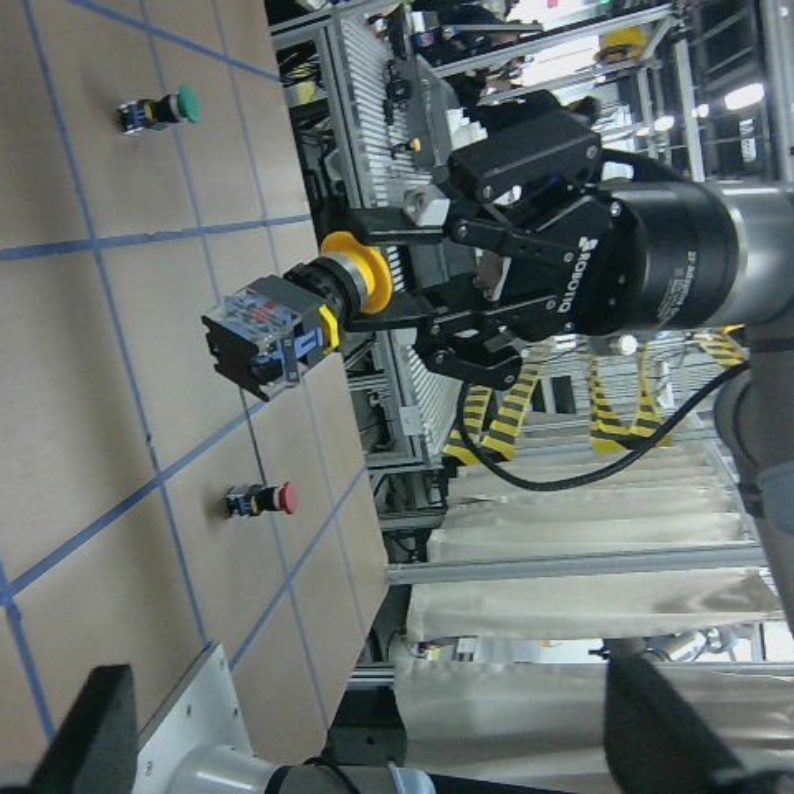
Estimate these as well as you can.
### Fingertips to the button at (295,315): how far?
224 millimeters

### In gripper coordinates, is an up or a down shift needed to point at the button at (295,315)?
up

